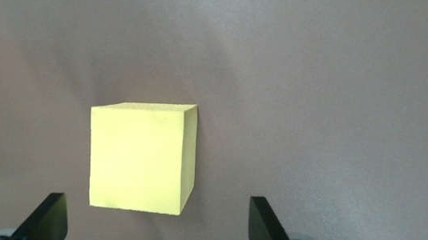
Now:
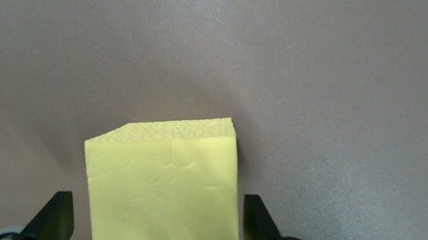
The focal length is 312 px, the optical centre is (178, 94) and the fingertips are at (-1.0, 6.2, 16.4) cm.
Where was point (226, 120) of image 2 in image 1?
[191, 105]
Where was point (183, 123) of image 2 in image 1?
[161, 104]
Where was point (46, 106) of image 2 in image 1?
[68, 84]
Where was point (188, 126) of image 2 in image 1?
[163, 105]
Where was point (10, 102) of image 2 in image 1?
[43, 80]
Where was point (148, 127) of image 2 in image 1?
[136, 104]
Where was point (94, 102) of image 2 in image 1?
[102, 85]
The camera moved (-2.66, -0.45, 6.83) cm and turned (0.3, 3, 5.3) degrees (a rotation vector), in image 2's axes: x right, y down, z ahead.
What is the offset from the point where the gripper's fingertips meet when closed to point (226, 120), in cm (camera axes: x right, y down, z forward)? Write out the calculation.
Match in image 1: (191, 105)
Lens distortion: small
Without the rotation = (191, 105) rotated by (-0.3, -3, -5.3) degrees = (176, 106)
Disparity in x = 176 − 226 = -50 px
Pixels from centre = 176 − 178 = -2 px
Depth = (focal length × move right − pixels from centre × move ahead) ÷ disparity = (312 × (-2.66) − (-2) × 6.83) ÷ (-50) = (-829.92 − (-13.66)) ÷ (-50) = -816.26 ÷ (-50) = 16.3 cm
Right of the camera = (x − centre x) × depth ÷ focal length = (226 − 178) × 16.3 ÷ 312 = 2.5 cm
Down from the camera = (y − centre y) × depth ÷ focal length = (120 − 94) × 16.3 ÷ 312 = 1.4 cm
From the fingertips = (right, down, depth) − fingertips = (2.5, 1.4, 16.3) − (-1.0, 6.2, 16.4) = (3.5, -4.8, -0.1) cm
If I closed now, would that point be between the fingertips? no
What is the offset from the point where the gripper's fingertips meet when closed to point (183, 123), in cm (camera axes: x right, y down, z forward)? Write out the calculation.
Match in image 1: (161, 104)
Lens distortion: small
Without the rotation = (161, 104) rotated by (-0.3, -3, -5.3) degrees = (146, 108)
Disparity in x = 146 − 183 = -37 px
Pixels from centre = 146 − 178 = -32 px
Depth = (focal length × move right − pixels from centre × move ahead) ÷ disparity = (312 × (-2.66) − (-32) × 6.83) ÷ (-37) = (-829.92 − (-218.56)) ÷ (-37) = -611.36 ÷ (-37) = 16.5 cm
Right of the camera = (x − centre x) × depth ÷ focal length = (183 − 178) × 16.5 ÷ 312 = 0.3 cm
Down from the camera = (y − centre y) × depth ÷ focal length = (123 − 94) × 16.5 ÷ 312 = 1.5 cm
From the fingertips = (right, down, depth) − fingertips = (0.3, 1.5, 16.5) − (-1.0, 6.2, 16.4) = (1.3, -4.7, 0.1) cm
If I closed now, would that point be between the fingertips? no
